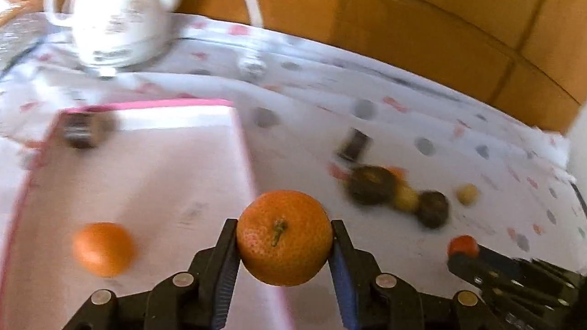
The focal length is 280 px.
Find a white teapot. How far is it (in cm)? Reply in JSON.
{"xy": [117, 4], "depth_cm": 26.8}
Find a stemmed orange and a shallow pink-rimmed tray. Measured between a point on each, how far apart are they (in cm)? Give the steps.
Stemmed orange: pixel (284, 238), depth ≈ 9.6 cm
Shallow pink-rimmed tray: pixel (241, 154), depth ≈ 24.4 cm
Offset in the image plane ≈ 4.7 cm
Depth offset = 24.4 - 9.6 = 14.8 cm
Distance = √(offset in the image plane² + depth offset²) = √(4.7² + 14.8²) = 15.5 cm
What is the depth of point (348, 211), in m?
0.239
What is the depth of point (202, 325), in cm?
6.2
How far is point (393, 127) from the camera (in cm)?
35.6
